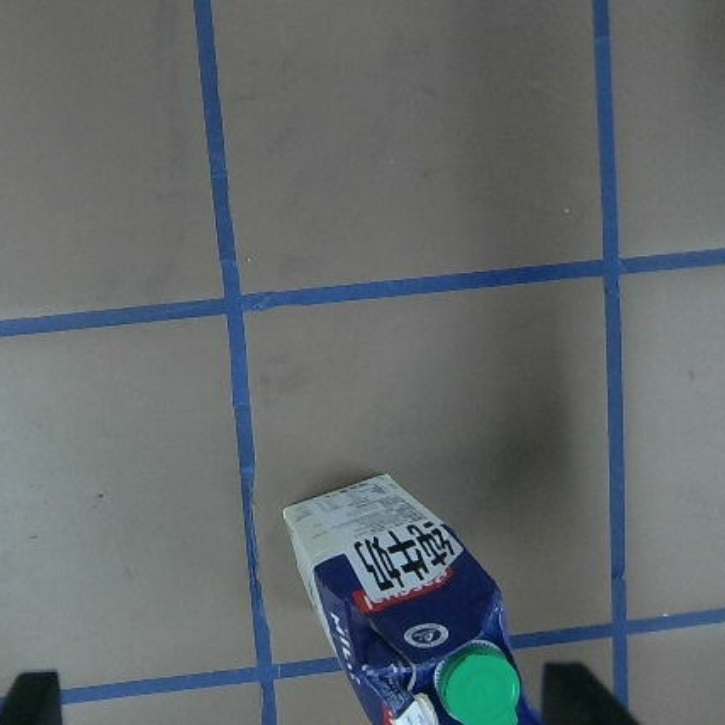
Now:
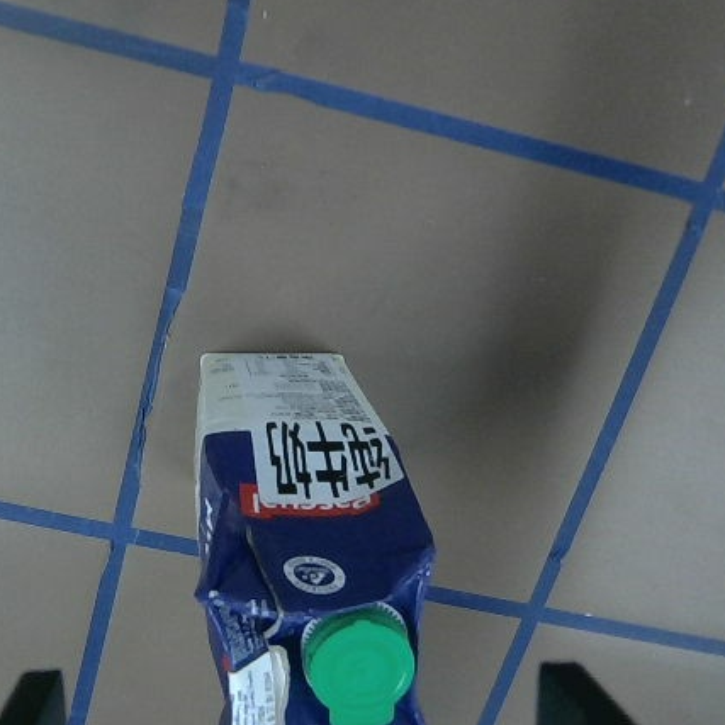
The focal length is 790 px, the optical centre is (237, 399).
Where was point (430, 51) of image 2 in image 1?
[371, 244]
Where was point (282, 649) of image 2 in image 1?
[423, 695]
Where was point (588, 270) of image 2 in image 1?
[546, 349]
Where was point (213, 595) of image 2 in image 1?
[364, 668]
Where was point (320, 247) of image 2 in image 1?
[342, 401]
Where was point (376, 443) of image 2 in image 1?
[436, 532]
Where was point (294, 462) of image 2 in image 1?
[384, 565]
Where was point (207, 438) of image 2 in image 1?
[317, 569]
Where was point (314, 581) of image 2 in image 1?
[428, 639]
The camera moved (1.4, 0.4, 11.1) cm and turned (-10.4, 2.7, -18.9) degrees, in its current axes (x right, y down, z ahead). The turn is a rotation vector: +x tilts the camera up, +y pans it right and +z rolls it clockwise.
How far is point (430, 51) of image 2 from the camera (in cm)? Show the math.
Same point in image 1: (371, 244)
Lens distortion: small
Corrected for the turn = (371, 244) rotated by (10.4, -2.7, 18.9) degrees = (408, 142)
Shift in y = 142 - 51 = 91 px
Pixels from centre = 142 - 399 = -257 px
Depth = (focal length × move down - pixels from centre × move ahead) / shift = (790 × 0.4 - (-257) × 11.1) / 91 = (316 - (-2852.7)) / 91 = 3168.7 / 91 = 34.8 cm
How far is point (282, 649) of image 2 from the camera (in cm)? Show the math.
Same point in image 1: (423, 695)
Lens distortion: small
Corrected for the turn = (423, 695) rotated by (10.4, -2.7, 18.9) degrees = (299, 576)
Shift in y = 576 - 649 = -73 px
Pixels from centre = 576 - 399 = 177 px
Depth = (focal length × move down - pixels from centre × move ahead) / shift = (790 × 0.4 - 177 × 11.1) / (-73) = (316 - 1964.7) / (-73) = -1648.7 / (-73) = 22.6 cm
